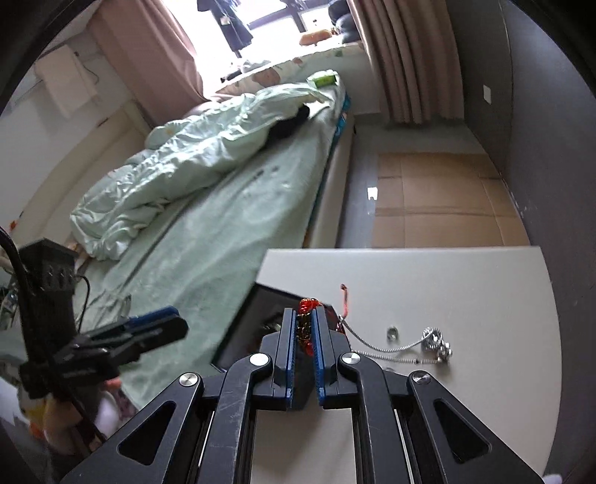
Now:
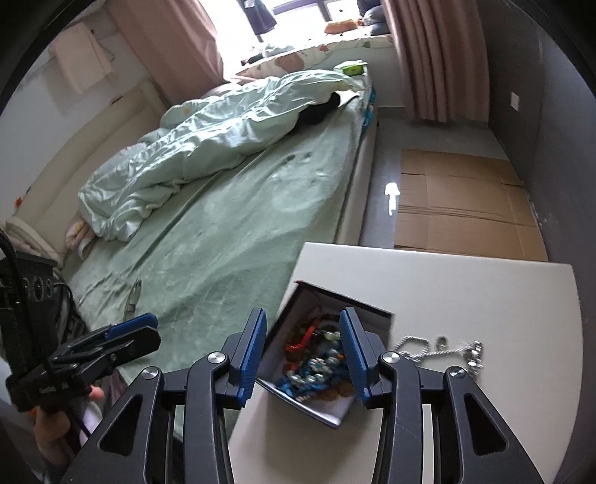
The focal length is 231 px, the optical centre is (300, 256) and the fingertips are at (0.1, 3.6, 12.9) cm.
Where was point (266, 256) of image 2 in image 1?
[235, 265]
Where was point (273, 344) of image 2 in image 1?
[232, 345]
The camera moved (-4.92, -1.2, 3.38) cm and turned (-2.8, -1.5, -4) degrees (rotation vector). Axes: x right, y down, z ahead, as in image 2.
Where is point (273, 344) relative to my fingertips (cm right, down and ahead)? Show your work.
Same point in image 1: (232, 345)
Lens distortion: too large to triangulate
Depth by eye ≈ 22.4 cm
Right of the camera ≈ -2.8 cm
Down from the camera ≈ 9.1 cm
Offset = (right, down, depth) − fingertips = (-2.8, 9.1, 22.4) − (0.1, 3.6, 12.9) = (-2.9, 5.5, 9.5) cm
Between the fingers? no
